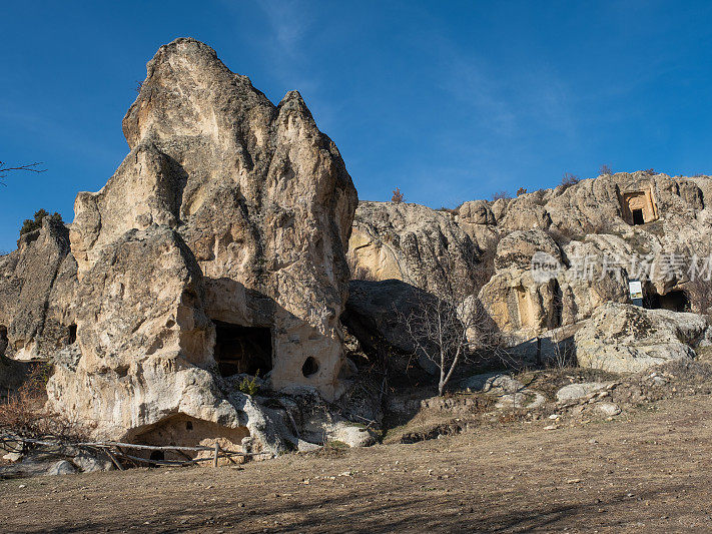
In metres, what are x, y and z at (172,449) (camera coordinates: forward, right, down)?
(9.98, -3.06, 3.05)

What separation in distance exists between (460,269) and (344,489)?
25.0m

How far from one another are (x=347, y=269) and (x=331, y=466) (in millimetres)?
6666

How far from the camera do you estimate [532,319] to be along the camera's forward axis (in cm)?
2104

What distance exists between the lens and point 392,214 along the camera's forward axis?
116ft

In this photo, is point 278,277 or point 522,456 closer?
point 522,456

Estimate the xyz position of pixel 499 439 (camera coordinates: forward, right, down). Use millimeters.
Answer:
(10132, 2422, 2914)

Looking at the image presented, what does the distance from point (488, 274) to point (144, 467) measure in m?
23.6

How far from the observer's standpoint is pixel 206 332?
1053 cm

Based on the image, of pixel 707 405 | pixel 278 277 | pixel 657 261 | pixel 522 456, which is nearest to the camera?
pixel 522 456

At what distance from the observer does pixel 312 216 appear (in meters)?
13.3

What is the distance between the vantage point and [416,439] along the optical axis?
434 inches

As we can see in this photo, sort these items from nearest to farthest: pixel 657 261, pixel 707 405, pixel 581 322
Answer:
pixel 707 405
pixel 581 322
pixel 657 261

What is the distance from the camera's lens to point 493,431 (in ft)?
36.0

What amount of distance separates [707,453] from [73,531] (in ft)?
23.2

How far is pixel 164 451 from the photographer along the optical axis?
1022 centimetres

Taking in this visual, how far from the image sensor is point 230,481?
7.78 m

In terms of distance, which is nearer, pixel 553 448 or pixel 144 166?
pixel 553 448

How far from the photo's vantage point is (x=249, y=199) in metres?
13.1

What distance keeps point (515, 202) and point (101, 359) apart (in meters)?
33.3

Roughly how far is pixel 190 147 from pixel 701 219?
2410cm

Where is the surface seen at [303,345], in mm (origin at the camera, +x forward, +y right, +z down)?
(12158, -1060, 1589)
